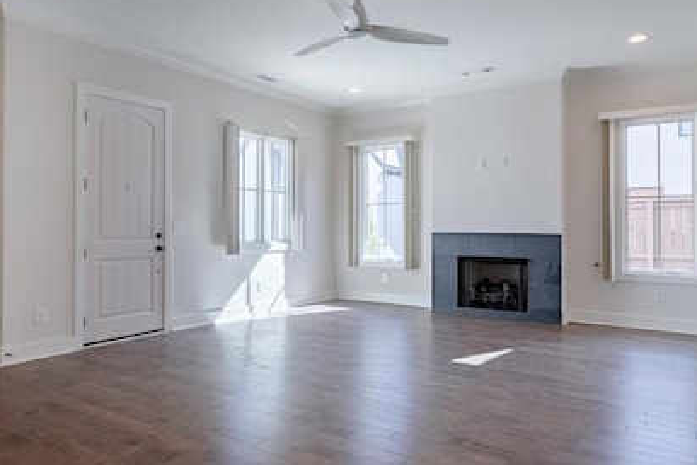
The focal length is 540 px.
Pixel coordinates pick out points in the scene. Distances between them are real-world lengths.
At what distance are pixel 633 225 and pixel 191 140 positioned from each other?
4.81 meters

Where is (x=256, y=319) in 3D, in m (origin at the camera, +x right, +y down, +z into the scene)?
(-1.08, 1.01, 6.24)

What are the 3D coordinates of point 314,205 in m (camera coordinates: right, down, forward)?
(-0.48, -0.39, 7.47)

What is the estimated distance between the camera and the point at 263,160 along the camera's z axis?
21.6 feet

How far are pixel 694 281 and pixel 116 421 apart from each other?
17.8 ft

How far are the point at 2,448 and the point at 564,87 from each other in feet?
19.9

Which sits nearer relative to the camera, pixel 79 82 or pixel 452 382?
pixel 452 382

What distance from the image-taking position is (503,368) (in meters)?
4.15

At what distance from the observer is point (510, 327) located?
5808 mm

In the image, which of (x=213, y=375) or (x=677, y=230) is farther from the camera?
(x=677, y=230)

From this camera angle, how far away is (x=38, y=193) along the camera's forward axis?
14.1 feet

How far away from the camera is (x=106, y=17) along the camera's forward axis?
169 inches

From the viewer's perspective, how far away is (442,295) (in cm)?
683

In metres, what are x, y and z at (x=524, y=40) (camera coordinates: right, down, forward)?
(1.59, -1.75, 4.91)

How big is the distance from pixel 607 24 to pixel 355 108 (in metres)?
3.70

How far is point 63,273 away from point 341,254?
4132mm

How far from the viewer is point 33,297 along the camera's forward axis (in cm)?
426

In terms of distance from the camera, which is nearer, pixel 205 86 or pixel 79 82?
pixel 79 82

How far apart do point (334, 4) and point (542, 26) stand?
2.04m

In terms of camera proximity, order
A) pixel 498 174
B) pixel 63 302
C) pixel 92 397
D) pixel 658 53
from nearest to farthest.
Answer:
pixel 92 397, pixel 63 302, pixel 658 53, pixel 498 174

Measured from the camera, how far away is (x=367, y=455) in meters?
2.57

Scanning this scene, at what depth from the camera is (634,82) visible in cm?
586

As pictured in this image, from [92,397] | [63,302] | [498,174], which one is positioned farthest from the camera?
[498,174]
